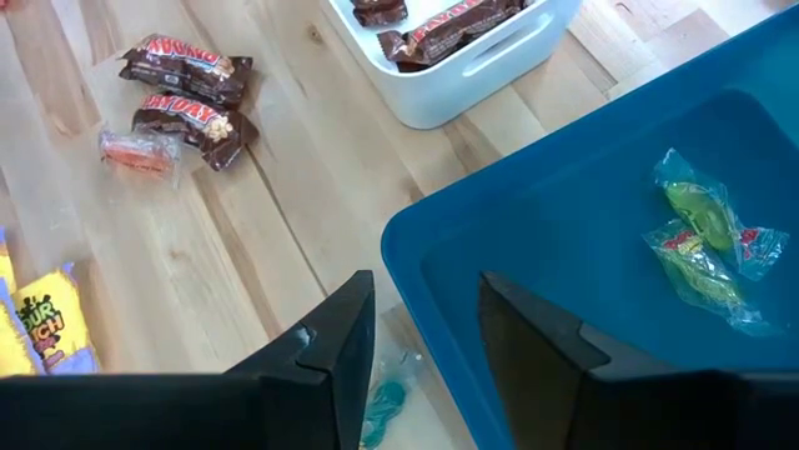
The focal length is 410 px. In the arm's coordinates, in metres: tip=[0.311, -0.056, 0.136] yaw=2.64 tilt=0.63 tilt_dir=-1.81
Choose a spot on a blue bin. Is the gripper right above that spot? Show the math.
Blue bin: at (542, 220)
Going straight down, the gripper lands at: (459, 311)
Error right in the picture ≈ 0.052 m
Error up in the picture ≈ 0.053 m
Picture right, in the arm's axes = (cos(yaw), sin(yaw)) = (cos(2.64), sin(2.64)) = (-0.877, 0.481)
Picture up, in the arm's axes = (-sin(yaw), cos(yaw)) = (-0.481, -0.877)
Move = error right * picture right + error up * picture up = 0.052 * (-0.877, 0.481) + 0.053 * (-0.481, -0.877) = (-0.071, -0.021) m
Target = tip + move = (0.311, -0.056) + (-0.071, -0.021) = (0.240, -0.077) m
Distance to move = sqrt((-0.071)^2 + (-0.021)^2) = 0.074 m
Lined up (within 0.02 m)? 0.074 >= 0.02, so no
